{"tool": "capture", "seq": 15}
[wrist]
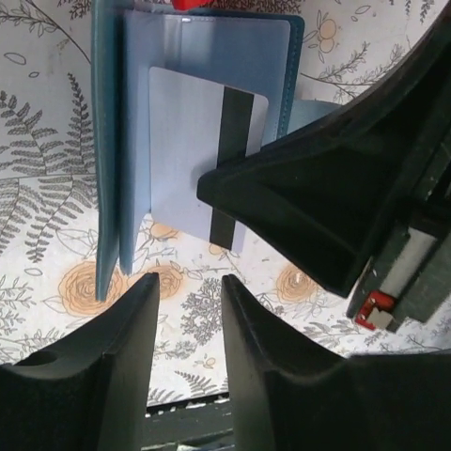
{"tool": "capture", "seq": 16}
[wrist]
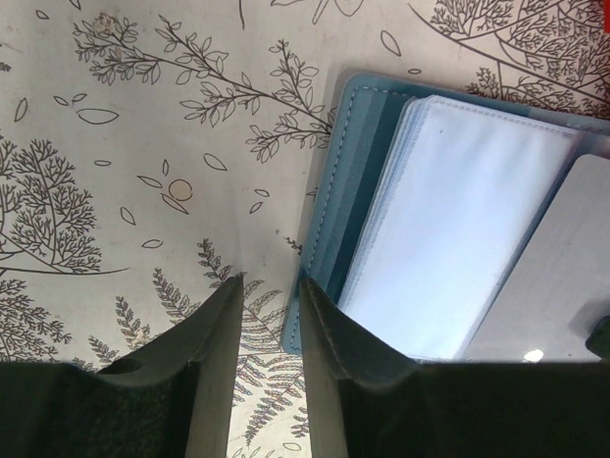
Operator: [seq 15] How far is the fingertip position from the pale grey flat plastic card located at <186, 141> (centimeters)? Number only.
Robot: 6.6
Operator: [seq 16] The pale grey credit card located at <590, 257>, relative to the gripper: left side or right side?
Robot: right
